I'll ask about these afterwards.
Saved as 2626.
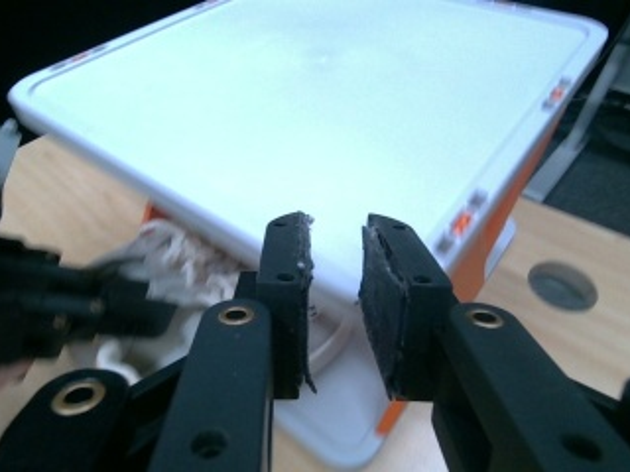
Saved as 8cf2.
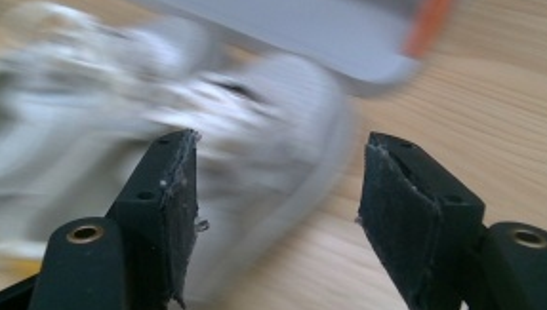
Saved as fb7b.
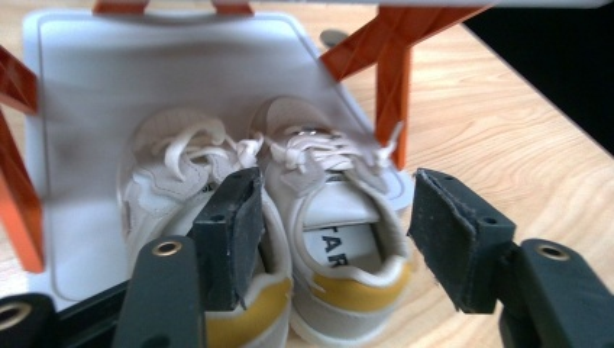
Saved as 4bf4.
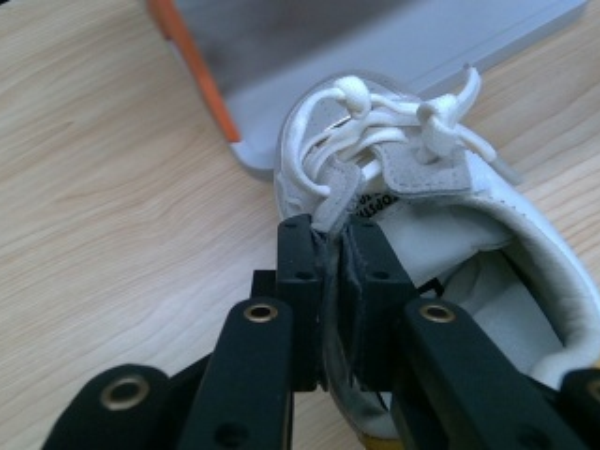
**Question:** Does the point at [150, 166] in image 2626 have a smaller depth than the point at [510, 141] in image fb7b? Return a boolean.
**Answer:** true

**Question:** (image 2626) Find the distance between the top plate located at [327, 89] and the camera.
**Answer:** 21.8cm

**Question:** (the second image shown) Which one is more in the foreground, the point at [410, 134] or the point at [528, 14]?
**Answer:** the point at [410, 134]

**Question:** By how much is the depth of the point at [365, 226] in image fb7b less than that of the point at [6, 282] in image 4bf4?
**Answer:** 6.4cm

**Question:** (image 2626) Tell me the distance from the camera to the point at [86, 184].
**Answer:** 43.0cm

